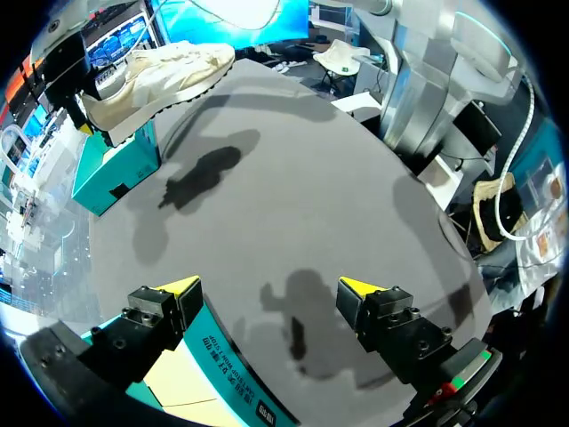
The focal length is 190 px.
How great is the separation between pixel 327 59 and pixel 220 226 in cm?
217.1

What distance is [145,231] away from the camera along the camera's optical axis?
396 millimetres

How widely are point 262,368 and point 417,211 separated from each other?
0.50 metres

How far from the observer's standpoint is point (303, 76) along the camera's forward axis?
200.9 centimetres

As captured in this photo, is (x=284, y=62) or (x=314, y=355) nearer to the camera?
(x=314, y=355)

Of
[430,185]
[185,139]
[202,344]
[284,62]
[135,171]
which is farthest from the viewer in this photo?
[284,62]

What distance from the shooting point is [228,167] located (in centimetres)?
46.0

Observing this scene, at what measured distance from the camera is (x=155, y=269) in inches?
13.99

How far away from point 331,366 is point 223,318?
23.4 centimetres

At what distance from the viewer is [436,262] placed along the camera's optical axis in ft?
1.07

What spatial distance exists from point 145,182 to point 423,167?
47.13 inches

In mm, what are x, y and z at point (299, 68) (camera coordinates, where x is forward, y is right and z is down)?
(2142, 299, -2095)

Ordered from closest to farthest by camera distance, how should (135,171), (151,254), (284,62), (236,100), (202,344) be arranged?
(202,344)
(151,254)
(135,171)
(236,100)
(284,62)

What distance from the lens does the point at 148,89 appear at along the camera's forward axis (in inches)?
7.53

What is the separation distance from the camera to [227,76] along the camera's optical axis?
2.344 ft

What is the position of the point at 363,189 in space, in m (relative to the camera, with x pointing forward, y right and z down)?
(0.417, 0.202, -0.055)

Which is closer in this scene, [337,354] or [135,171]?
[337,354]

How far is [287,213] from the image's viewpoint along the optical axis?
1.311 feet

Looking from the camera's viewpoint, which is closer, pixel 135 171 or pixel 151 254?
pixel 151 254

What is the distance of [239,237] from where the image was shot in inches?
15.07

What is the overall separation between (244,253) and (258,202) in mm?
118

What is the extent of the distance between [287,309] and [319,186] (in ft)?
0.90

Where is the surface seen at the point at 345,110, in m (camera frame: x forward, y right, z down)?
(0.878, 0.366, -0.560)
